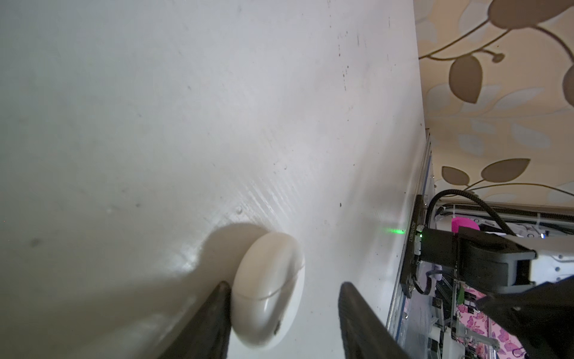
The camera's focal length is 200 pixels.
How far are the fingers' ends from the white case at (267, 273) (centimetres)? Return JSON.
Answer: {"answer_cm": 1.6}
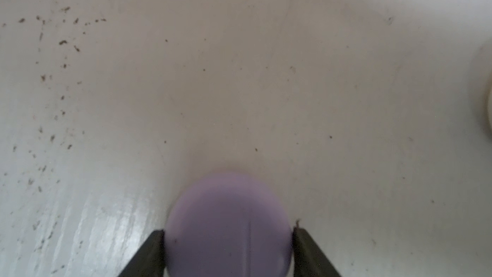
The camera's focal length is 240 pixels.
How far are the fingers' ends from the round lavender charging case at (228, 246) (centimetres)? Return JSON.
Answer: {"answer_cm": 1.0}
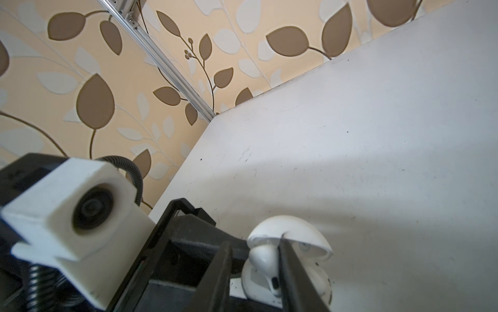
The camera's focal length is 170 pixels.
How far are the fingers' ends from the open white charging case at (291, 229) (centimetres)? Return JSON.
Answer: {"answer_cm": 2.4}
